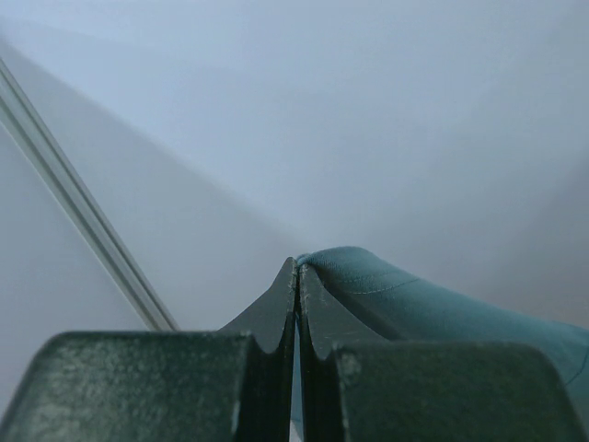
Please report the distance between the lens and the spot at pixel (86, 29). (in centimetres) Reply in plain English.
About 45.5 centimeters from the camera.

In this picture, how far from the camera is the spot at pixel (24, 233) in centimetres? Reply in plain English.
Roughly 45.1 centimeters from the viewpoint.

Along the viewing direction, how far away is the spot at pixel (28, 192) in centimetres? Reply in plain English.
About 47.8 centimeters from the camera.

Quick sanity check: the spot at pixel (118, 276) more than 100 centimeters out from the camera? Yes or no?
no

Tell me how far into the scene the spot at pixel (400, 96) sits, measured from the camera. (in centimetres) Reply in plain English.
It's roughly 48.1 centimeters from the lens.

How far does the camera sit from the spot at pixel (468, 170) in centimetres? Reply in plain English.
It's about 52.0 centimeters away.

Checking: how far is the spot at pixel (360, 42) from my camera right now in centimetres? Reply in plain English.
Looks like 45.6 centimeters.

Estimate, in the real 3D scene, the distance from the spot at pixel (24, 233) to the spot at pixel (28, 192). (in centimetres) Reply in plain English.
It's about 6.2 centimeters.

